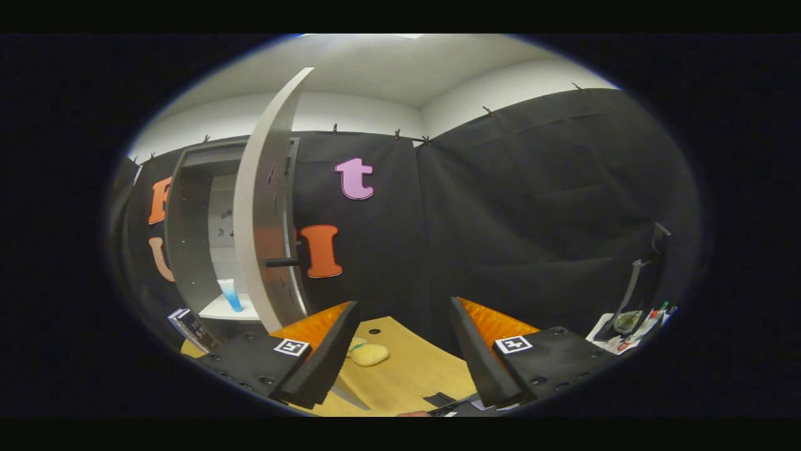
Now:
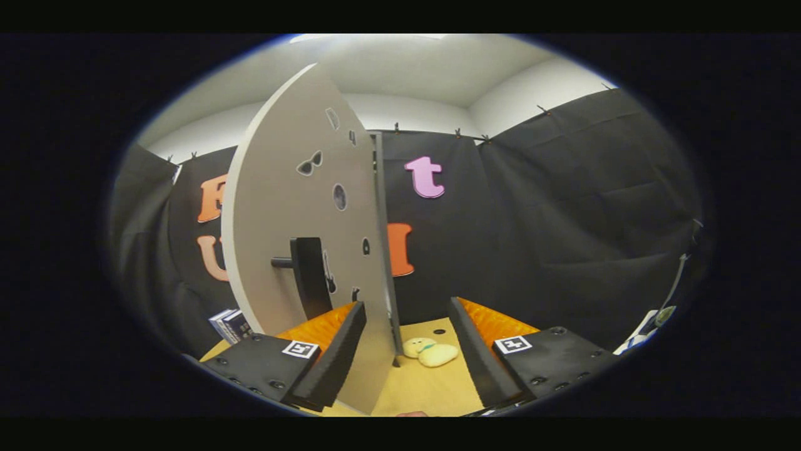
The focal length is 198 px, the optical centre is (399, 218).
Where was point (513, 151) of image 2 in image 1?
[449, 152]
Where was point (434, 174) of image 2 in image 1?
[364, 176]
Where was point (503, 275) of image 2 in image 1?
[436, 276]
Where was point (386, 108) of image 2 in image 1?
[333, 108]
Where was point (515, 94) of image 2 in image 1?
[467, 96]
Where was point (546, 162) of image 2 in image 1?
[484, 164]
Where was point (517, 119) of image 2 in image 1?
[461, 121]
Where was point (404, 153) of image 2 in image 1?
[337, 154]
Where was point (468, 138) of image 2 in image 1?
[407, 139]
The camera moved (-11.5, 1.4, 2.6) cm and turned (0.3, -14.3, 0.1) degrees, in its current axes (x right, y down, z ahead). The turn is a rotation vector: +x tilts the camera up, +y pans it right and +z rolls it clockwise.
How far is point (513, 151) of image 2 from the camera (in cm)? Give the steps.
Match in image 1: (449, 152)
Lens distortion: too large to triangulate
Depth ≈ 101.0 cm
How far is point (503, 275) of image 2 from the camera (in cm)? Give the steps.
Match in image 1: (436, 276)
Lens distortion: too large to triangulate
Depth ≈ 93.9 cm
